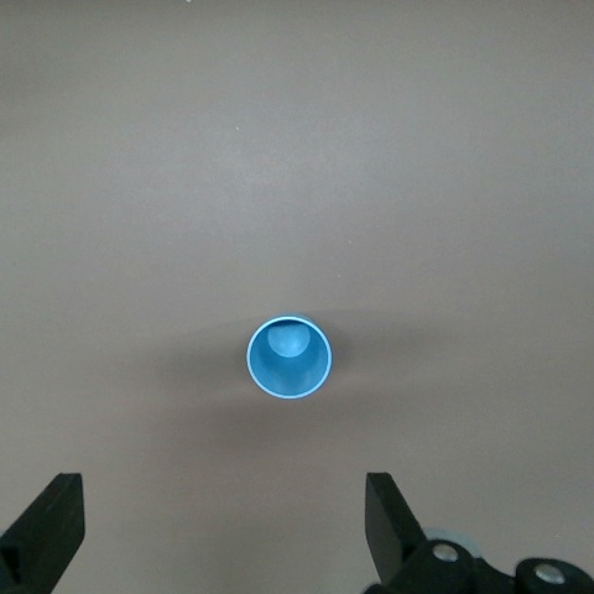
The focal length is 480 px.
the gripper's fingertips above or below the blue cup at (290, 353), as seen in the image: Below.
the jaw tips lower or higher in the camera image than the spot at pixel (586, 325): Lower.
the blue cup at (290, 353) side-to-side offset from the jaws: Right by 4.8 cm.
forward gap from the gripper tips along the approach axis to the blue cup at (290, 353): 38.2 cm.
